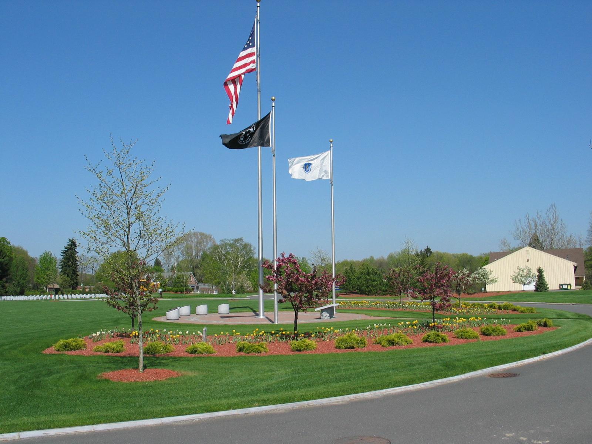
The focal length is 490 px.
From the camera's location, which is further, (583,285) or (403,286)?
(583,285)

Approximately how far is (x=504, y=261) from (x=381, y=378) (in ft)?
183

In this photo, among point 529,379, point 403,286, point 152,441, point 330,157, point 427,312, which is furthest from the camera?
point 403,286

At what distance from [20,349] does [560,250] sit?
221ft

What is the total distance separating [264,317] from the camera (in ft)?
81.6

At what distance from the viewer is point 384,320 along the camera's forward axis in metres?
23.9

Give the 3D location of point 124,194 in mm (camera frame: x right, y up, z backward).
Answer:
(-3825, 623, -10977)

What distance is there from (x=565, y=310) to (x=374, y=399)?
83.5ft

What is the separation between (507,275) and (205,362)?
180 feet

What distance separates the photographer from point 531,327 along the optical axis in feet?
60.2

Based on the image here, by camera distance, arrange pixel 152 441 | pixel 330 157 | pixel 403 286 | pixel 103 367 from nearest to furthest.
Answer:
pixel 152 441
pixel 103 367
pixel 330 157
pixel 403 286

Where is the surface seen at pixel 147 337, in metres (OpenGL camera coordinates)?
(-5.46, -4.26, -18.12)

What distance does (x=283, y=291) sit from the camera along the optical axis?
16.3 meters

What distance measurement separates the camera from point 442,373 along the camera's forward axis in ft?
35.2

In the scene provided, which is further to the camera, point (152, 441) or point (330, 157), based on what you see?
point (330, 157)

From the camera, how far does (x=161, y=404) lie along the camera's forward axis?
864 cm

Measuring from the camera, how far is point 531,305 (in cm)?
3616

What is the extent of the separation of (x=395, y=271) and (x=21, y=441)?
33.9 m

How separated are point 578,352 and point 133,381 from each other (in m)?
11.6

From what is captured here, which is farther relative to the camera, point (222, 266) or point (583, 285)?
point (222, 266)

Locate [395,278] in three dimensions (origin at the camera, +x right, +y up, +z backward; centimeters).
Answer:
(754, -424, -3719)

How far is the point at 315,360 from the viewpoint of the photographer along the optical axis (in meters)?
13.2

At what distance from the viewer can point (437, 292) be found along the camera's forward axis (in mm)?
18797
